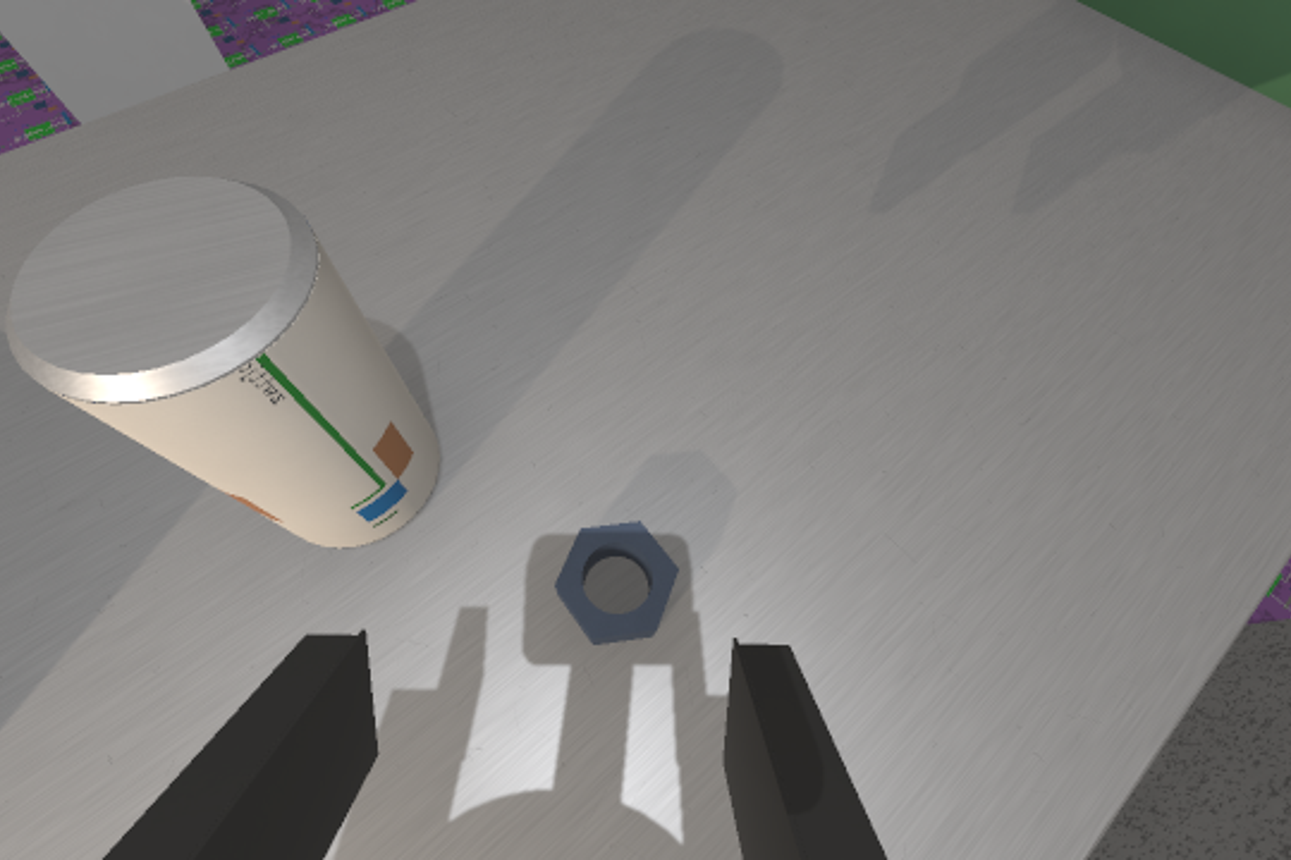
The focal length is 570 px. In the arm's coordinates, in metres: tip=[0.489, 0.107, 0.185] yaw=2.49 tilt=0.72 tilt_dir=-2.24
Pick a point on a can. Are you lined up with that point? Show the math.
Can: at (228, 354)
Going straight down, the gripper lands at: (579, 707)
Offset right in the picture ≈ -0.073 m
Offset up in the picture ≈ 0.065 m
Picture right, in the arm's axes = (cos(yaw), sin(yaw)) = (cos(2.49), sin(2.49)) = (-0.795, 0.606)
Picture up, in the arm's axes = (-sin(yaw), cos(yaw)) = (-0.606, -0.795)
Move = offset right × picture right + offset up × picture up = -0.073 × (-0.795, 0.606) + 0.065 × (-0.606, -0.795) = (0.019, -0.096) m
Goal = tip + move = (0.489, 0.107) + (0.019, -0.096) = (0.508, 0.011) m
Length of the move = √(0.019² + (-0.096)²) = 0.098 m
Lined up (within 0.02 m)? 0.098 ≥ 0.02, so no
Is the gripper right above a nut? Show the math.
Nut: at (625, 548)
Going straight down, the gripper lands at: (579, 707)
Offset right in the picture ≈ 0.014 m
Offset up in the picture ≈ 0.054 m
Picture right, in the arm's axes = (cos(yaw), sin(yaw)) = (cos(2.49), sin(2.49)) = (-0.795, 0.606)
Picture up, in the arm's axes = (-sin(yaw), cos(yaw)) = (-0.606, -0.795)
Move = offset right × picture right + offset up × picture up = 0.014 × (-0.795, 0.606) + 0.054 × (-0.606, -0.795) = (-0.044, -0.034) m
Goal = tip + move = (0.489, 0.107) + (-0.044, -0.034) = (0.445, 0.073) m
Length of the move = √((-0.044)² + (-0.034)²) = 0.056 m
Lined up (within 0.02 m)? 0.056 ≥ 0.02, so no
